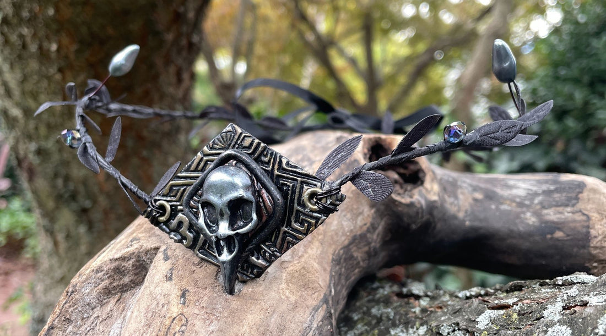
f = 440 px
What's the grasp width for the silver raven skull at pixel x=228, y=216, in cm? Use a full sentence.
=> In reality, the silver raven skull at pixel x=228, y=216 is 1.8 cm wide.
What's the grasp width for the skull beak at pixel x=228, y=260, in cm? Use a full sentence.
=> In reality, the skull beak at pixel x=228, y=260 is 0.7 cm wide.
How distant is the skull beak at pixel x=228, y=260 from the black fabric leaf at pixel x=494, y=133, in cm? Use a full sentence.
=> As the crow flies, the black fabric leaf at pixel x=494, y=133 to the skull beak at pixel x=228, y=260 is 9.3 cm.
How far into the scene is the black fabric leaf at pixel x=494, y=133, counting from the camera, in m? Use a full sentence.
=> The black fabric leaf at pixel x=494, y=133 is at a depth of 0.139 m.
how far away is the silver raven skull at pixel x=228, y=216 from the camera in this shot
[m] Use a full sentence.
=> The range from the camera to the silver raven skull at pixel x=228, y=216 is 0.135 m.
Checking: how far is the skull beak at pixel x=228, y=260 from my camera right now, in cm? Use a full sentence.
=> Relative to the camera, the skull beak at pixel x=228, y=260 sits at a depth of 13.4 cm.
